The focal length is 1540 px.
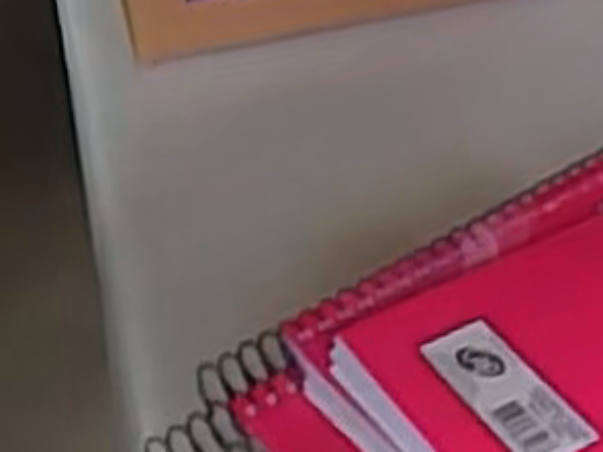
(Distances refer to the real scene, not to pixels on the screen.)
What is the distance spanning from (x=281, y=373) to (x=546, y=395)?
0.242 ft

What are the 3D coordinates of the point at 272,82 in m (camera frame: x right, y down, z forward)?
(-0.012, -0.060, 0.642)

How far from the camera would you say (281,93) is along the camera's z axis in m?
0.639

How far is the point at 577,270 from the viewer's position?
16.14 inches

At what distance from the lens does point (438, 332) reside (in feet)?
1.284

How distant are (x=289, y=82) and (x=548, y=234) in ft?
0.769

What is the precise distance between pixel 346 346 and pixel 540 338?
5.0 cm

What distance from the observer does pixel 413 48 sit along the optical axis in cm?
65.5

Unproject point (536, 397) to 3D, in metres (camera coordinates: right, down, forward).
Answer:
(0.056, 0.041, 0.366)

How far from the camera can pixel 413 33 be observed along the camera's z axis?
2.166 feet

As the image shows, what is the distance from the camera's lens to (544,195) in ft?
1.436

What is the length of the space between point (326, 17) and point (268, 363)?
28.7cm

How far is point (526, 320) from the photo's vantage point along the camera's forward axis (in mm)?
394

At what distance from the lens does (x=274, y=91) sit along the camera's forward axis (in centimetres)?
63.9

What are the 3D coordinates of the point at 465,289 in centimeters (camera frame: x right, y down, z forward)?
(4.3, 1.6, 39.8)

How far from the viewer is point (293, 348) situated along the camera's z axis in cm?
39.8
